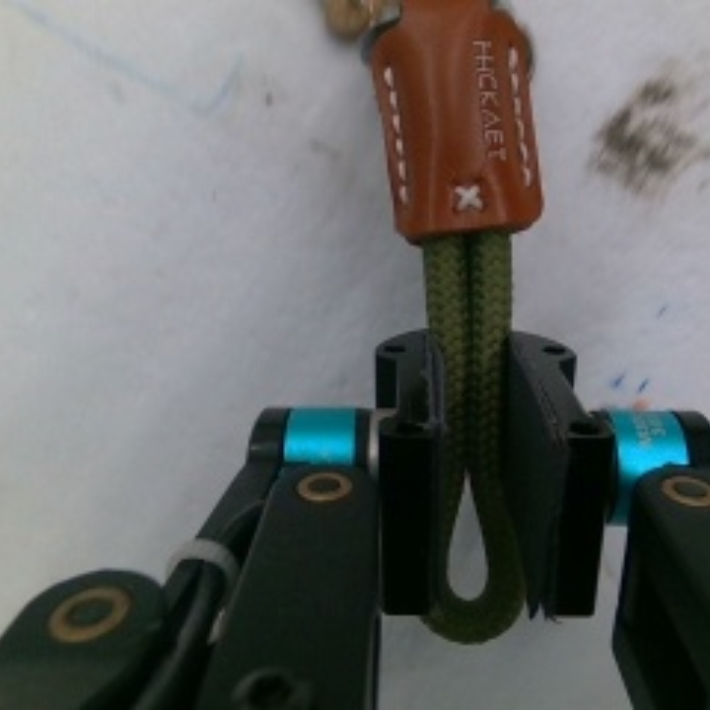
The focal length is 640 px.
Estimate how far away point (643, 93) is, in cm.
12.2
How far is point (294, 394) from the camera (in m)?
0.127
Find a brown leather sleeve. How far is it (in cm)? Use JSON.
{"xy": [448, 60], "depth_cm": 9.9}
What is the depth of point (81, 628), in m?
0.054
